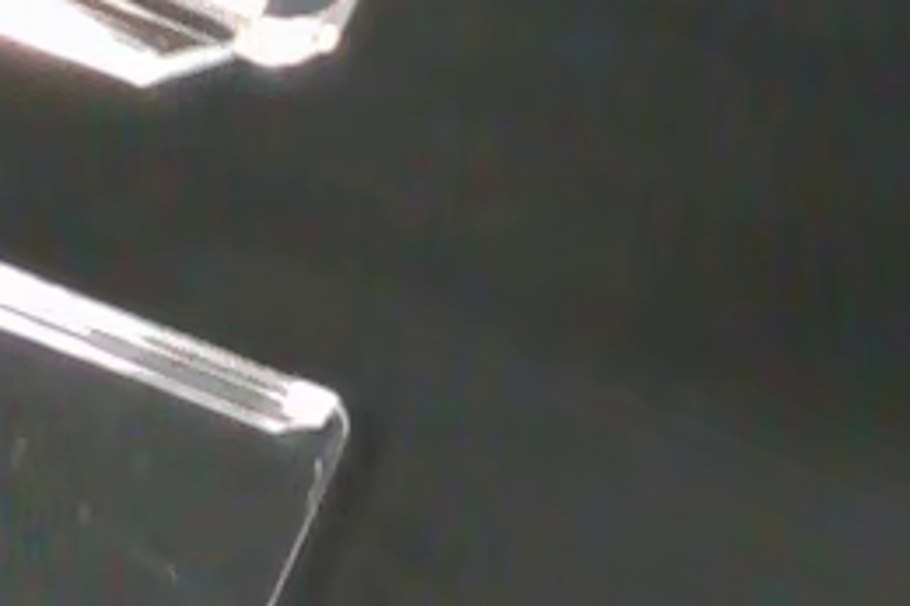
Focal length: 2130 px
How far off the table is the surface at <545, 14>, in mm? Approximately 0 mm.
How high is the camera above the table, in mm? Approximately 296 mm.
